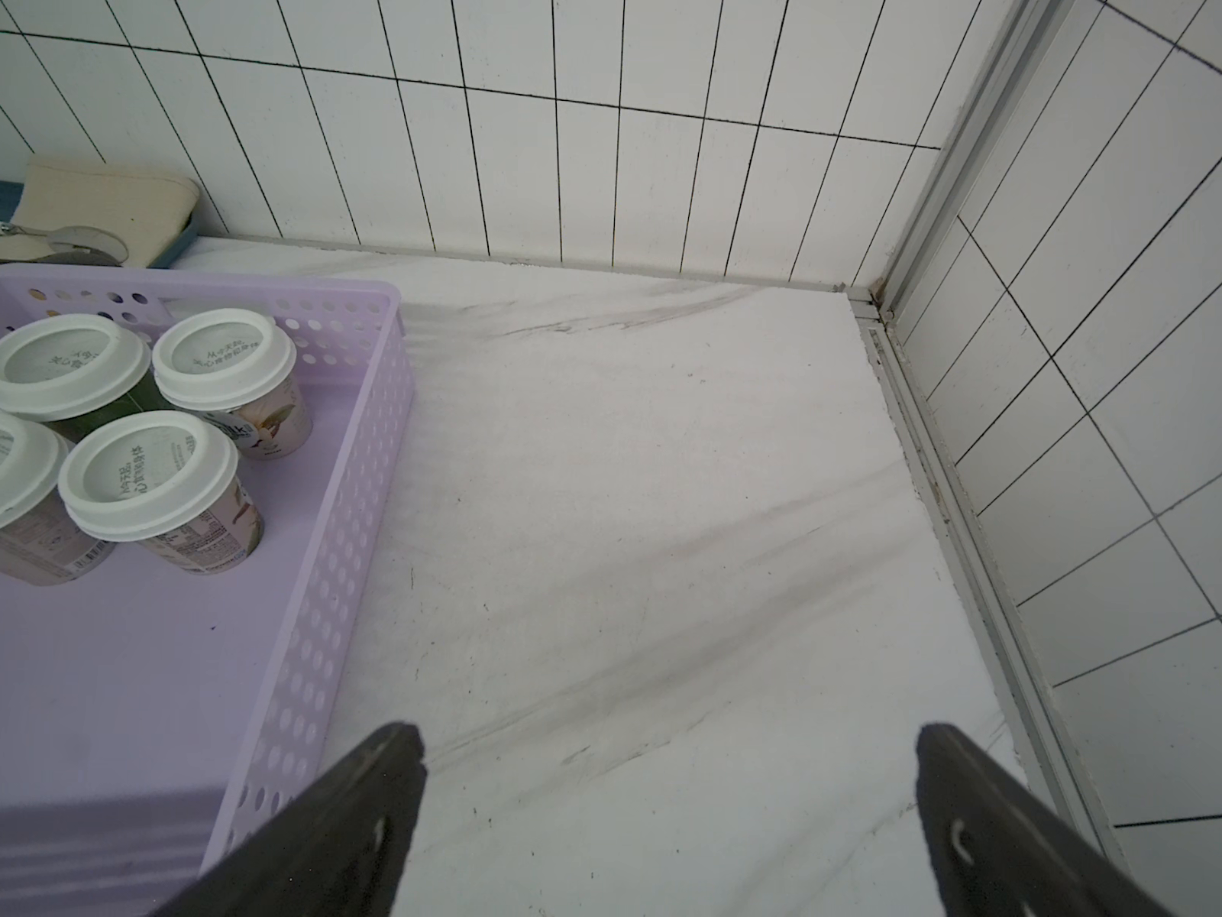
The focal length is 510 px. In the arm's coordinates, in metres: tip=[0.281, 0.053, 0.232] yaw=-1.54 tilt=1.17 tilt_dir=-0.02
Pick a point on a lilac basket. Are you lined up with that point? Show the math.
Lilac basket: at (113, 675)
Where the gripper would land if it went straight down: (615, 860)
Offset right in the picture ≈ -0.277 m
Offset up in the picture ≈ 0.069 m
Picture right, in the arm's axes = (cos(yaw), sin(yaw)) = (cos(-1.54), sin(-1.54)) = (0.031, -1.000)
Picture up, in the arm's axes = (-sin(yaw), cos(yaw)) = (1.000, 0.031)
Move = offset right · picture right + offset up · picture up = -0.277 · (0.031, -1.000) + 0.069 · (1.000, 0.031) = (0.060, 0.279) m
New position = tip + move = (0.281, 0.053) + (0.060, 0.279) = (0.341, 0.332) m
Length of the move = √(0.060² + 0.279²) = 0.285 m
Lined up (within 0.02 m)? 0.285 ≥ 0.02, so no
